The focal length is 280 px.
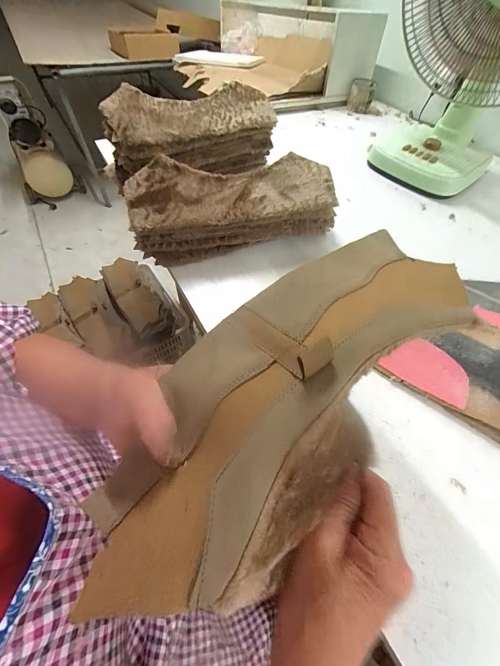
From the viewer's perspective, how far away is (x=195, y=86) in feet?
3.343

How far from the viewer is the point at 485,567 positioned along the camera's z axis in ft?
0.931

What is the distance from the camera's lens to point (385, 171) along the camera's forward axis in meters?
0.651

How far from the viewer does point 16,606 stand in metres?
0.162

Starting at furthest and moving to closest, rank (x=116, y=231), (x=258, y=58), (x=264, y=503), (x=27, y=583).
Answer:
(x=116, y=231)
(x=258, y=58)
(x=27, y=583)
(x=264, y=503)

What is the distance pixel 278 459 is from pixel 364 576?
0.329ft

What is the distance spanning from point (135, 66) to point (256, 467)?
182.8 cm

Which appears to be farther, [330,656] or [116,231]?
[116,231]

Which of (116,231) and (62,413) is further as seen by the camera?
(116,231)

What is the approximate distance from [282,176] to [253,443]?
1.520ft

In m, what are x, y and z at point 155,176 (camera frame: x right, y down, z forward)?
(-0.146, -0.246, 0.416)

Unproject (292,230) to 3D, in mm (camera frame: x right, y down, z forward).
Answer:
(76, -187, 482)

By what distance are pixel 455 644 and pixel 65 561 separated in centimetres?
32.0

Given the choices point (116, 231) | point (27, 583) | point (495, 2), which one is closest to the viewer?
point (27, 583)

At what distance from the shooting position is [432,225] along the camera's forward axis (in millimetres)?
595

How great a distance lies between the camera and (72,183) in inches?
62.30

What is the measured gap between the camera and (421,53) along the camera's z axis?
587mm

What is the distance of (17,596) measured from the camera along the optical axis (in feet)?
0.536

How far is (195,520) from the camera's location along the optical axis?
0.498ft

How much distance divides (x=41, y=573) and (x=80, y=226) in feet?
5.904

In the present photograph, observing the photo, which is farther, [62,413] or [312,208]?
[312,208]

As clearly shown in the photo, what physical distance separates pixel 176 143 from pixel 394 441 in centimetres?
59.9

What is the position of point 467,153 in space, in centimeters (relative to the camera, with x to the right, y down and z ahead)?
(53.0, -44.1, 62.9)
